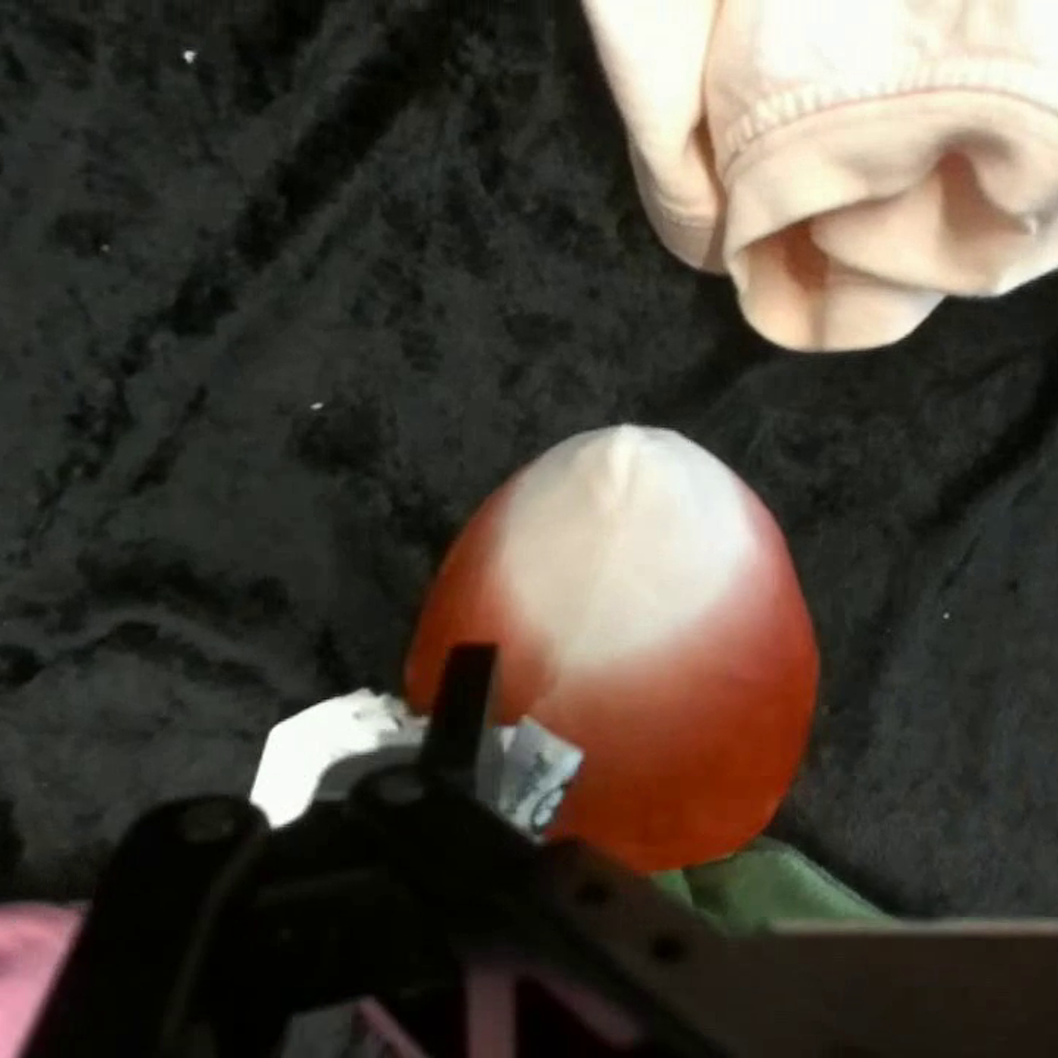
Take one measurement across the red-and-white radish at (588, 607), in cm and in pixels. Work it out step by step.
Real span ~ 7.4 cm
Edge pixels: (484, 503), (782, 800)
Span in pixels = sqrt((782 - 484)**2 + (800 - 503)**2) = 421 px
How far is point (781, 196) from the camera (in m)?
0.188
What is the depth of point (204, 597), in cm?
22.5
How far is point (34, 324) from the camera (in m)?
0.207
